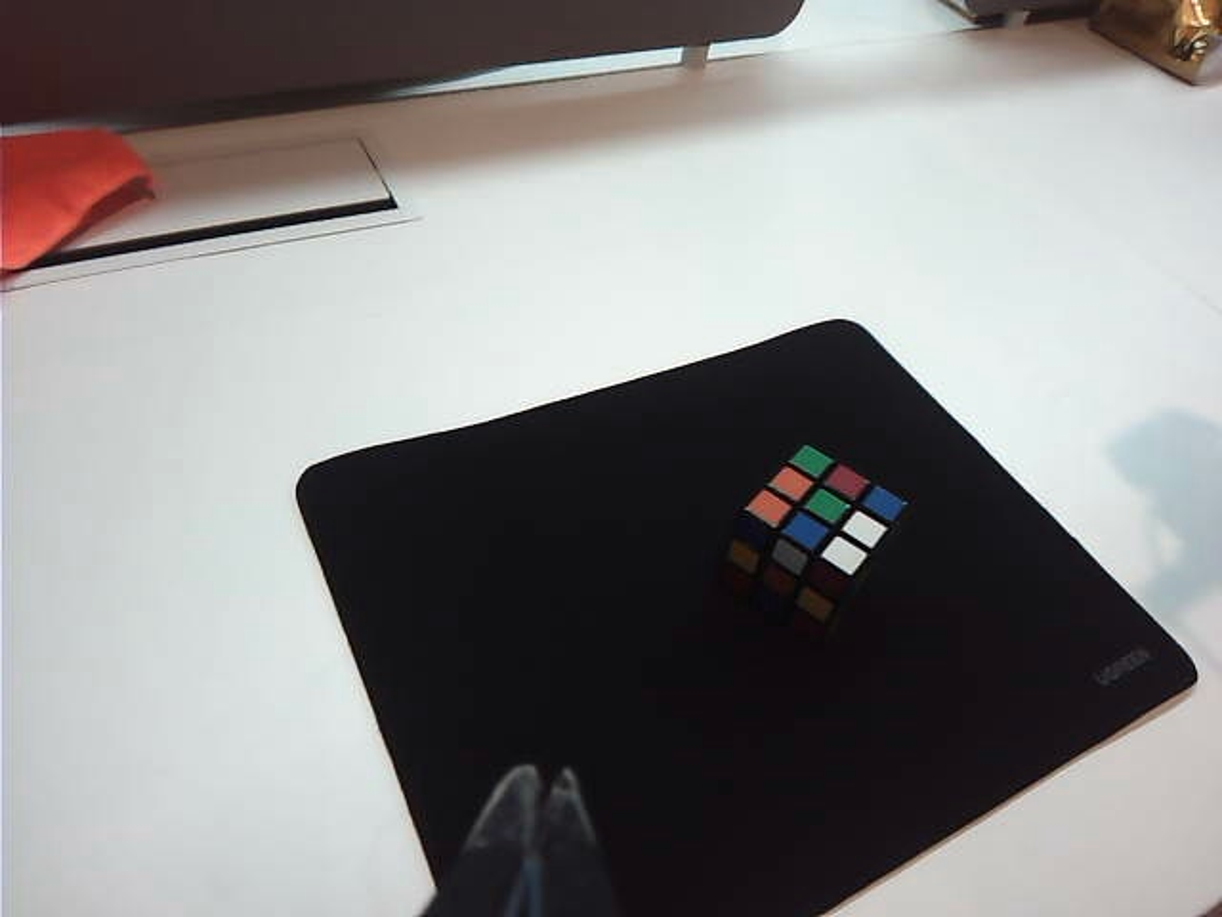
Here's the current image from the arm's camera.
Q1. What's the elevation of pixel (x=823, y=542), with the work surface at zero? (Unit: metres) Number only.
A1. 0.061

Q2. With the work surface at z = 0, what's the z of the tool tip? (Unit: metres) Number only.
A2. 0.261

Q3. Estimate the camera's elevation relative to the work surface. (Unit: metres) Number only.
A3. 0.358

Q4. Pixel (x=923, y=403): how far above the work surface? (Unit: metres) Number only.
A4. 0.000

